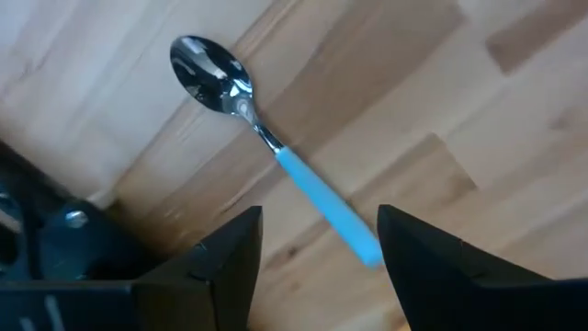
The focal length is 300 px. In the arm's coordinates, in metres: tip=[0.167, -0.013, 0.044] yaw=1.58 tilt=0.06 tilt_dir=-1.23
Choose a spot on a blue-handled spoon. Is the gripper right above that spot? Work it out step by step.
Blue-handled spoon: pixel (277, 152)
Spot straight below the gripper: (320, 170)
Offset right in the picture ~ -0.023 m
Offset up in the picture ~ 0.011 m
Picture right, in the arm's axes = (cos(yaw), sin(yaw)) = (cos(1.58), sin(1.58)) = (-0.009, 1.000)
Picture up, in the arm's axes = (-sin(yaw), cos(yaw)) = (-1.000, -0.009)
Move = offset right * picture right + offset up * picture up = -0.023 * (-0.009, 1.000) + 0.011 * (-1.000, -0.009) = (-0.011, -0.023) m
Target = tip + move = (0.167, -0.013) + (-0.011, -0.023) = (0.156, -0.036) m
Distance to move = sqrt((-0.011)**2 + (-0.023)**2) = 0.025 m
Lined up (within 0.02 m)? 0.025 >= 0.02, so no
